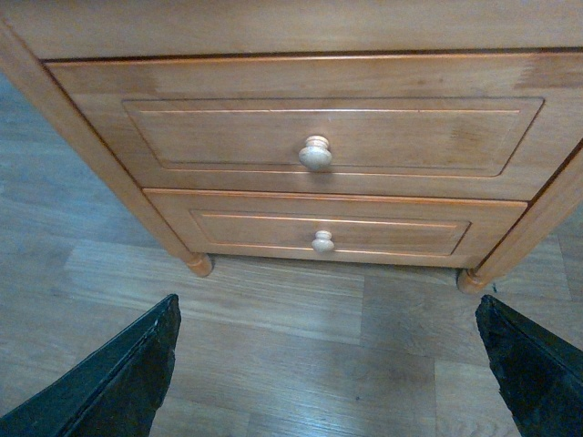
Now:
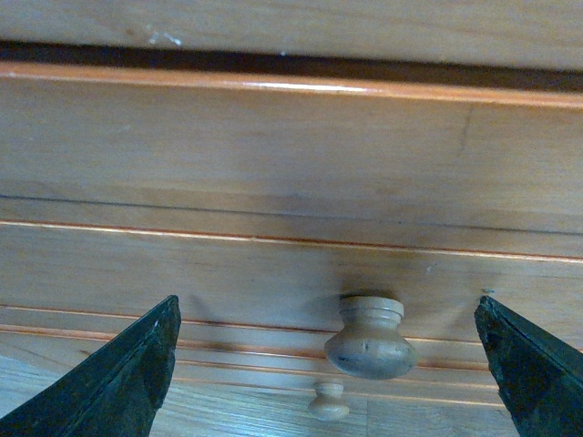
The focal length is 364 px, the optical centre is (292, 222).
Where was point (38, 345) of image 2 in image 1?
[169, 206]
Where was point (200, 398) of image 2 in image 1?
[249, 281]
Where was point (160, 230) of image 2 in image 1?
[240, 109]
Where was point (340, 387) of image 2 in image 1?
[328, 233]
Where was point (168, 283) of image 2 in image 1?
[241, 137]
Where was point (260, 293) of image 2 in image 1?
[273, 140]
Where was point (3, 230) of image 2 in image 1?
[190, 114]
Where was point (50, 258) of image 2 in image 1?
[202, 126]
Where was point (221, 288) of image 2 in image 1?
[259, 138]
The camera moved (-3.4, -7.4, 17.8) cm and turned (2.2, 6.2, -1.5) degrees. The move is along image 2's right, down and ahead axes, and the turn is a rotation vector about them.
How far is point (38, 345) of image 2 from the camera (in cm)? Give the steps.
In image 1: (169, 206)
Lens distortion: small
With the camera's turn undone = (169, 206) rotated by (-2.2, -6.2, 1.5) degrees = (124, 216)
Shift in y = 216 - 345 = -129 px
Pixels from centre = 216 - 222 = -6 px
Depth = (focal length · move down - pixels from centre · move ahead) / shift = (364 · (-7.4) - (-6) · 17.8) / (-129) = (-2693.6 - (-106.8)) / (-129) = -2586.8 / (-129) = 20.1 cm
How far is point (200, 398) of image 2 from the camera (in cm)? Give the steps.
In image 1: (249, 281)
Lens distortion: small
With the camera's turn undone = (249, 281) rotated by (-2.2, -6.2, 1.5) degrees = (206, 295)
Shift in y = 295 - 398 = -103 px
Pixels from centre = 295 - 222 = 73 px
Depth = (focal length · move down - pixels from centre · move ahead) / shift = (364 · (-7.4) - 73 · 17.8) / (-103) = (-2693.6 - 1299.4) / (-103) = -3993 / (-103) = 38.8 cm
